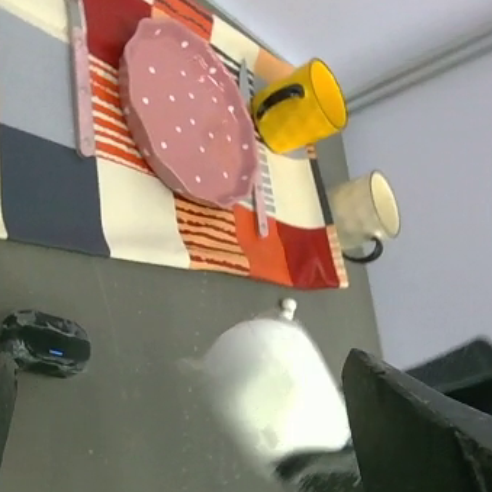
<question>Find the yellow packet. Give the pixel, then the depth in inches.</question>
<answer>I can't see the yellow packet here.</answer>
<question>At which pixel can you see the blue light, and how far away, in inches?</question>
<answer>(52, 351), 14.2 inches</answer>
